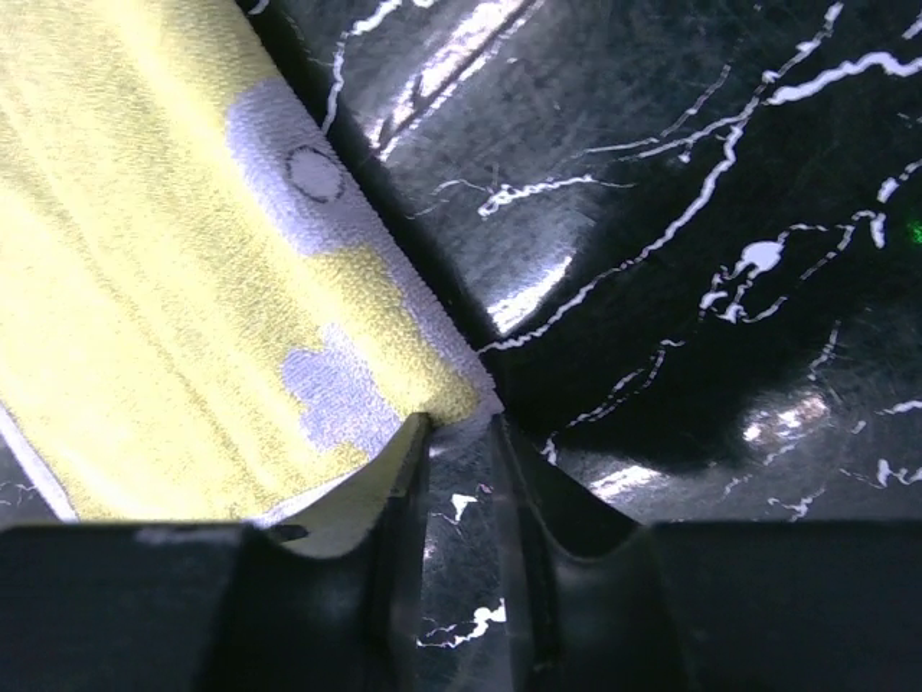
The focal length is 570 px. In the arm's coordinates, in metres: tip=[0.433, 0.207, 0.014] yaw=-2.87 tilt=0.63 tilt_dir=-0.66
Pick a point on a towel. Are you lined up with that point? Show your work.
Towel: pixel (222, 335)
Spot straight below the gripper: (460, 425)
Gap right in the picture: about -0.079 m
Gap up in the picture: about 0.015 m
Picture right, in the arm's axes = (cos(yaw), sin(yaw)) = (cos(-2.87), sin(-2.87)) = (-0.963, -0.268)
Picture up, in the arm's axes = (-sin(yaw), cos(yaw)) = (0.268, -0.963)
Move = gap right * picture right + gap up * picture up = -0.079 * (-0.963, -0.268) + 0.015 * (0.268, -0.963) = (0.080, 0.007) m
Target = tip + move = (0.433, 0.207) + (0.080, 0.007) = (0.513, 0.214) m
Length of the move = sqrt(0.080^2 + 0.007^2) = 0.080 m
Lined up (within 0.02 m)? 0.080 >= 0.02, so no
